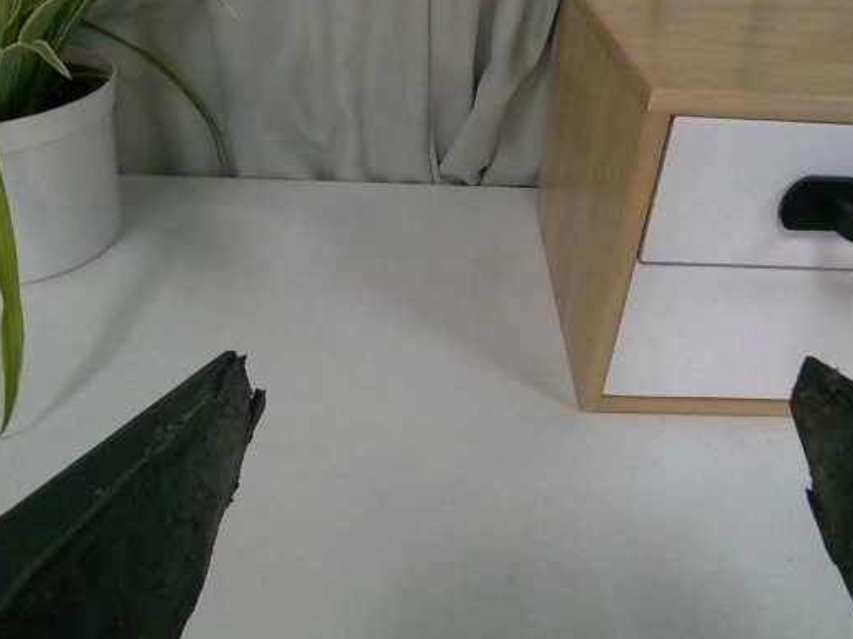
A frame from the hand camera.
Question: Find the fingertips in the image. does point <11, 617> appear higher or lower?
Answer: Lower.

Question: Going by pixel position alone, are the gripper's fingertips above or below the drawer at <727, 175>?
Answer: Below.

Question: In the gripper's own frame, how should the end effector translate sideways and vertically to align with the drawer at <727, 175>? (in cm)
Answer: Right 12.0 cm / down 5.3 cm.

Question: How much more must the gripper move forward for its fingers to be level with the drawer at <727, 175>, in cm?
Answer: 20.9 cm.

